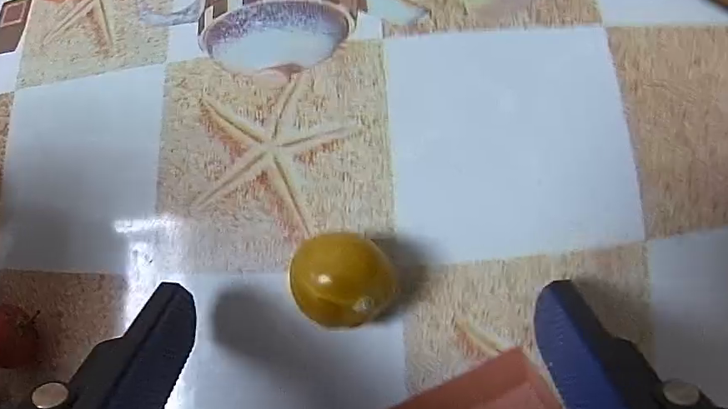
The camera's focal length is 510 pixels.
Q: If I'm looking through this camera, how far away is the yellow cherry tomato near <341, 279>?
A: 10.7 centimeters
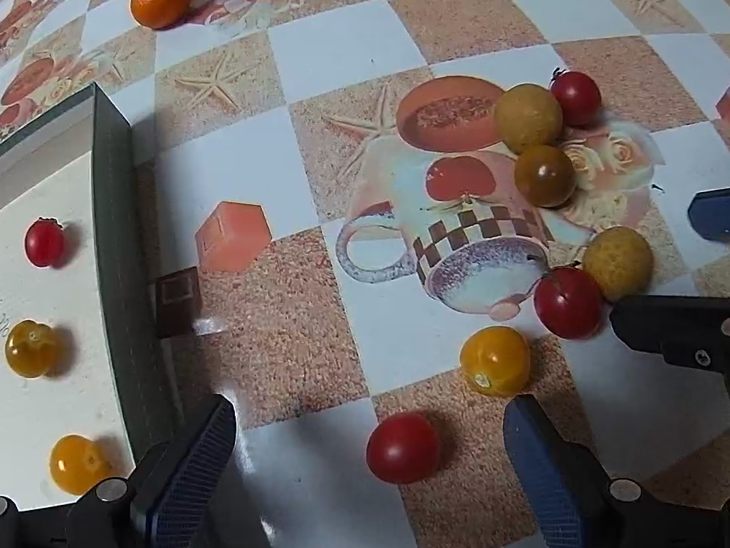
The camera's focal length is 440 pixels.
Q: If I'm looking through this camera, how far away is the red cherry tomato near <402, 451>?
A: 11.6 centimeters
